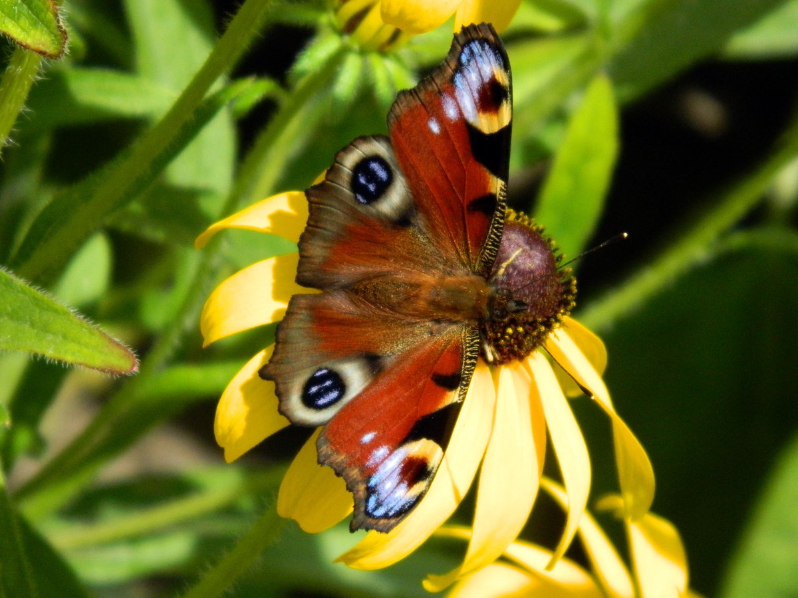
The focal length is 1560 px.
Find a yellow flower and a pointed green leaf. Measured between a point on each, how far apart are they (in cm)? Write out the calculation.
Yellow flower: at (474, 437), depth ≈ 16.6 cm
Pointed green leaf: at (581, 171), depth ≈ 21.1 cm
Offset across the image ≈ 3.6 cm
Depth offset = 21.1 - 16.6 = 4.5 cm
Straight-line distance = sqrt(offset across the image^2 + depth offset^2) = sqrt(3.6^2 + 4.5^2) = 5.8 cm
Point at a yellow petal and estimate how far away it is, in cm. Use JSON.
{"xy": [502, 479], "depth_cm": 16.4}
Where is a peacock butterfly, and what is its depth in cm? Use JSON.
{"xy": [415, 283], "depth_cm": 17.1}
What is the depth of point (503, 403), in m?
0.171
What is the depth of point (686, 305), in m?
0.279
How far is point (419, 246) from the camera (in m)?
0.172
